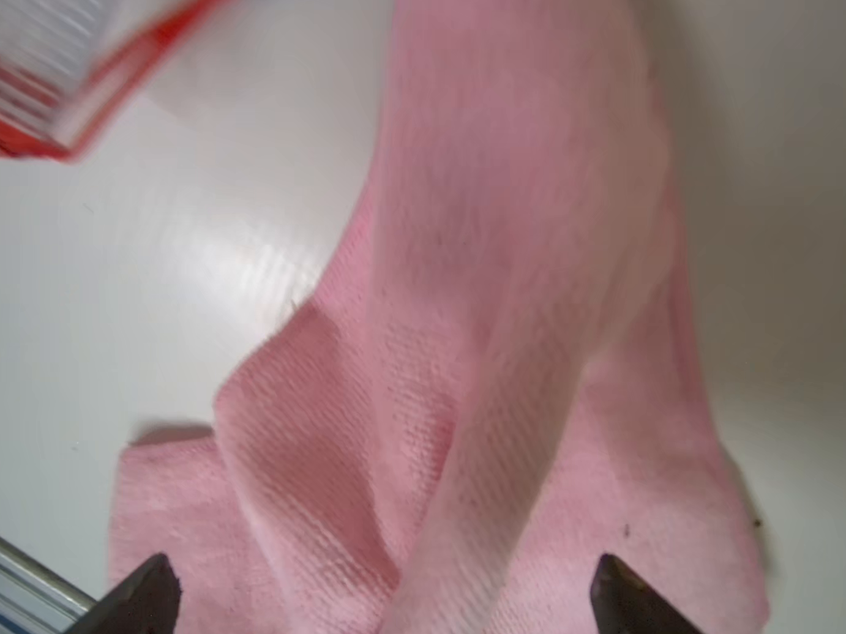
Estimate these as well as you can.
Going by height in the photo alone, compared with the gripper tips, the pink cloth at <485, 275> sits higher.
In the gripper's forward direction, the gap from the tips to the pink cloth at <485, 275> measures 4 centimetres.
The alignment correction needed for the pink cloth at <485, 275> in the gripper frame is 3 centimetres to the right and 6 centimetres up.
